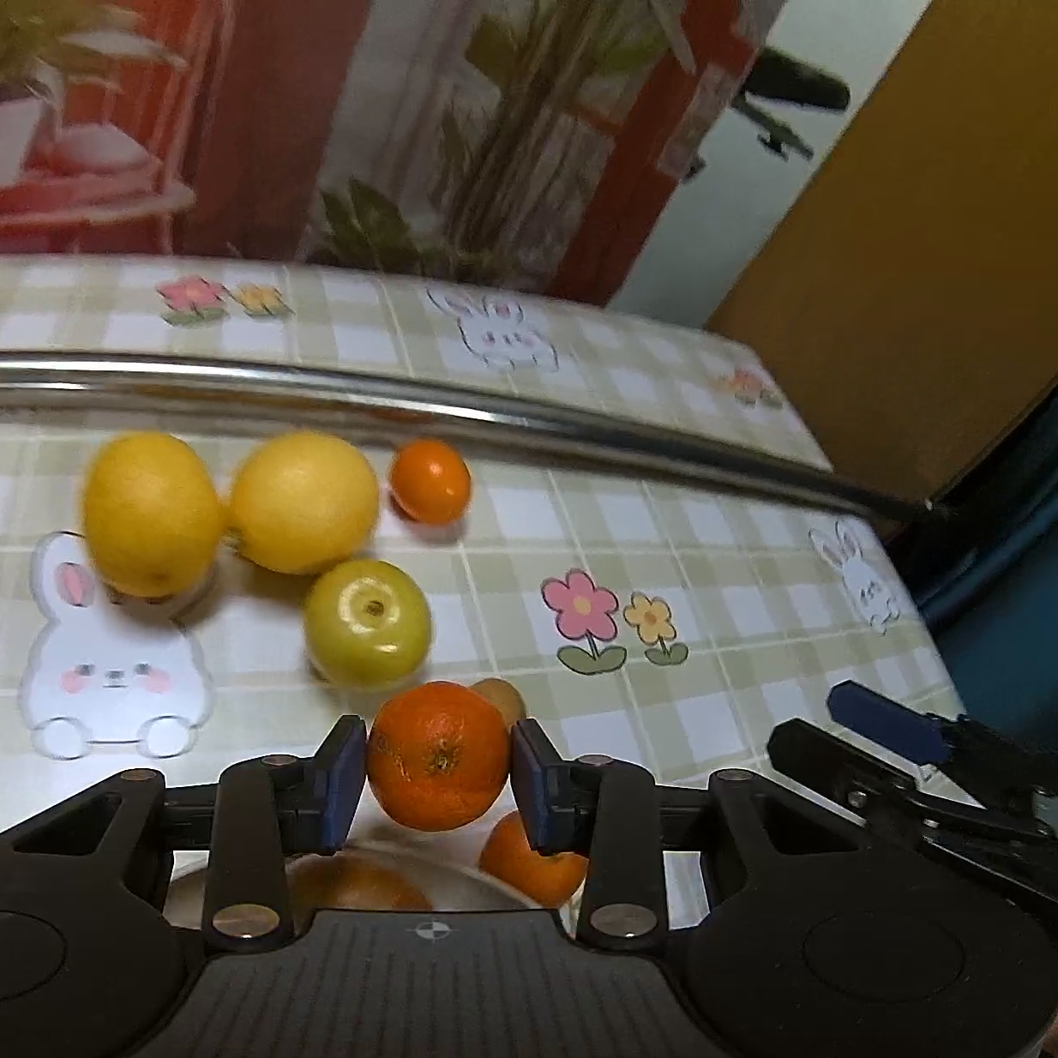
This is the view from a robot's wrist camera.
To reach where the yellow-green round fruit located at <368, 621> sits, must the small orange located at <439, 741> move closer to the camera or farther from the camera? Answer: farther
The yellow-green round fruit located at <368, 621> wider than 0.081 metres? Write 1 for yes and 0 for no. Answer: 0
